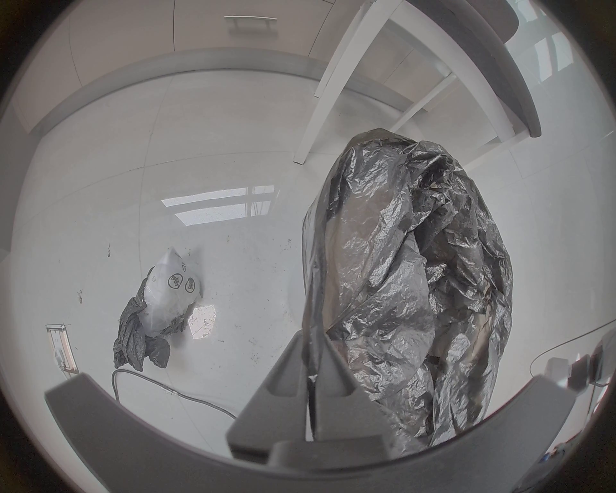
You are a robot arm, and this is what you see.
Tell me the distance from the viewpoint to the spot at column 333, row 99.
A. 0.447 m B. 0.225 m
B
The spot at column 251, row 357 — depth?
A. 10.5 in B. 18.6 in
A
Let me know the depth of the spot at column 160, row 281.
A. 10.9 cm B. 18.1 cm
B
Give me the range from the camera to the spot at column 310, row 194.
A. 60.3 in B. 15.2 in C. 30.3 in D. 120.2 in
B
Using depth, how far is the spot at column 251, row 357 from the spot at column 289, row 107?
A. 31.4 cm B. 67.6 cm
B
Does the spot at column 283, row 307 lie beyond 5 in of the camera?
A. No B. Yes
B
